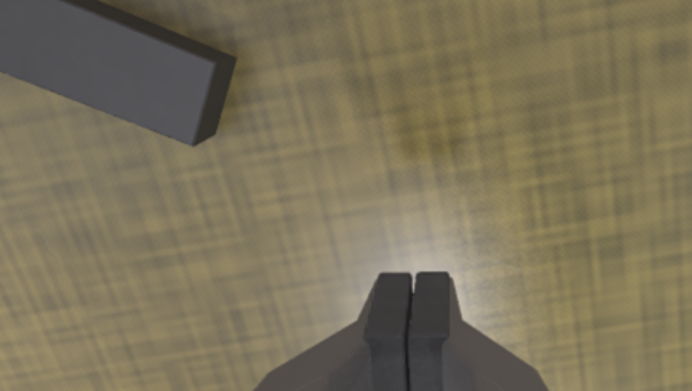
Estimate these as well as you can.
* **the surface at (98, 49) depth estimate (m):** 0.194
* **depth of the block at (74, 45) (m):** 0.195
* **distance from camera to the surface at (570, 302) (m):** 0.216
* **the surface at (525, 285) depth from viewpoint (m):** 0.216
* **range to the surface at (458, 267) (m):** 0.218
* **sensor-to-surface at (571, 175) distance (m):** 0.204
